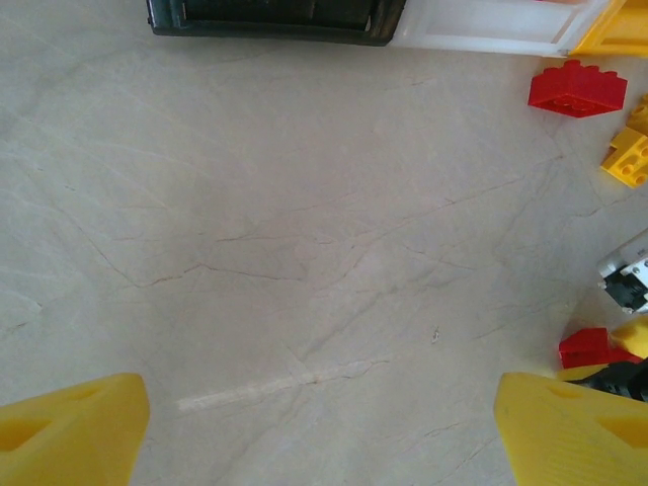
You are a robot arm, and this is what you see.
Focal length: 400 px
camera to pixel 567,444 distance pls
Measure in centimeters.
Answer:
It's roughly 6.8 cm from the lens.
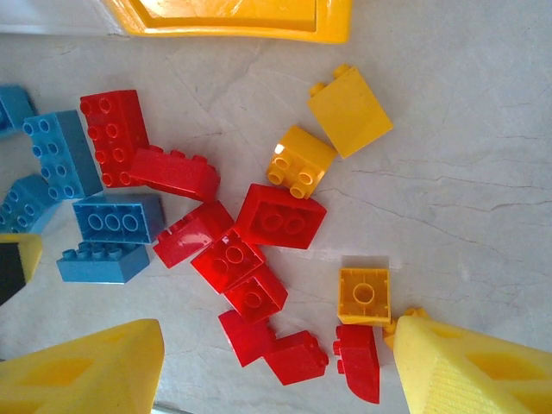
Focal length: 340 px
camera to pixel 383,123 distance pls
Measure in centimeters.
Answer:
It's roughly 17.9 cm from the lens.
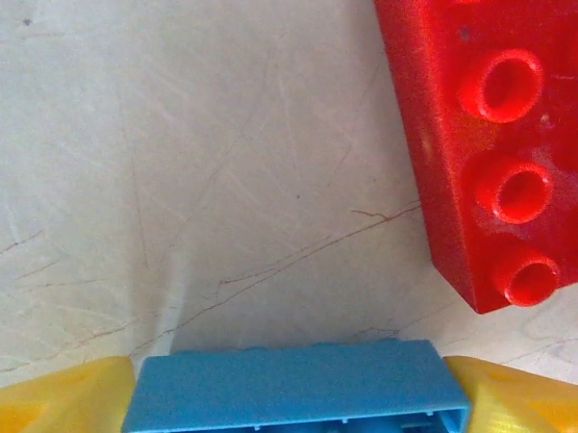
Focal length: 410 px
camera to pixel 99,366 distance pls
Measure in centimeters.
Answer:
It's roughly 8.2 cm from the lens.
